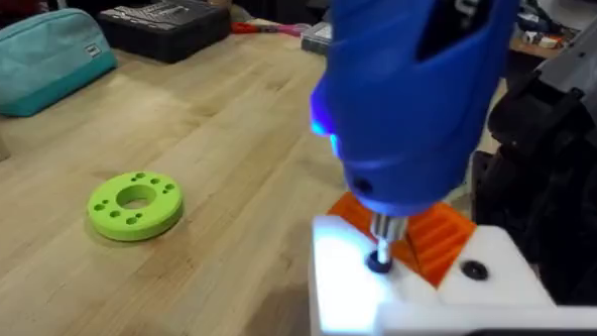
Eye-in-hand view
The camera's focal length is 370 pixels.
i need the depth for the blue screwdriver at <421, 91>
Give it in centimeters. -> 8.3
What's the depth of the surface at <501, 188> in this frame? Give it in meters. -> 0.391
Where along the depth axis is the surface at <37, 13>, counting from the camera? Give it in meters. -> 1.337
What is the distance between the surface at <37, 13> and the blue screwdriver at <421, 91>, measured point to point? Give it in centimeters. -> 167.7
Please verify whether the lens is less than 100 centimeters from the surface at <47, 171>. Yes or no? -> yes
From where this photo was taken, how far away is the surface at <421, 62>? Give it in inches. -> 3.2
